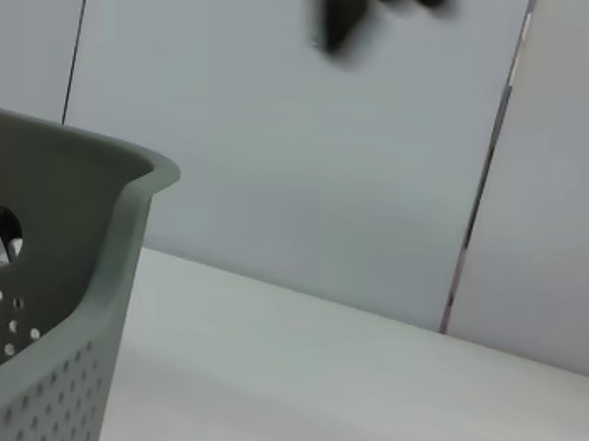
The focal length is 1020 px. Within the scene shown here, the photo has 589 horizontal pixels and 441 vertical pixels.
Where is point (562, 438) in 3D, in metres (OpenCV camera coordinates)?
(0.179, 0.146, 0.720)

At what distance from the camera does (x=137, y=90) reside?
924mm

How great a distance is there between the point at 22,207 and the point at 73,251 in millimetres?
28

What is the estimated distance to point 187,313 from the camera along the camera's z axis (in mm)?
783

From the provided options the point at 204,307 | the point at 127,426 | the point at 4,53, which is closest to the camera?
the point at 127,426

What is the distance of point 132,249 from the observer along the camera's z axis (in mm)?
323

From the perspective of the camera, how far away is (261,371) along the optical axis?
707 millimetres

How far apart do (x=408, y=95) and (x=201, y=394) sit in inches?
13.40

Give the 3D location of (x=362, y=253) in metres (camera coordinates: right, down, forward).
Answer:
(0.058, 0.028, 0.895)

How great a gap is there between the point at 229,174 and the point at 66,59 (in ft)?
0.609

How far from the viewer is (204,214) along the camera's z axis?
927 millimetres

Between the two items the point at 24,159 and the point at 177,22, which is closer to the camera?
the point at 24,159

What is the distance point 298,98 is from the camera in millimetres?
887

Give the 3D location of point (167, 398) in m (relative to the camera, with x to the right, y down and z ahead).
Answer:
(-0.078, 0.109, 0.629)

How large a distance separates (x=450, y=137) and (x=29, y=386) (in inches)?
25.42

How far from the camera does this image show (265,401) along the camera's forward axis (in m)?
0.658

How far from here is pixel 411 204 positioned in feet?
2.875

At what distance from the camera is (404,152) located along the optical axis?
0.871 meters

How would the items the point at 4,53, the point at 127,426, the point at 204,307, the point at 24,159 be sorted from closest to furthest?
the point at 24,159, the point at 127,426, the point at 204,307, the point at 4,53

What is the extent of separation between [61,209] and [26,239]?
0.068 ft

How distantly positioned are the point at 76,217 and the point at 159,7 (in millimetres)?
546

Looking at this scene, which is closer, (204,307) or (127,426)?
(127,426)

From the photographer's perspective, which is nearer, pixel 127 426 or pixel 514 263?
pixel 127 426
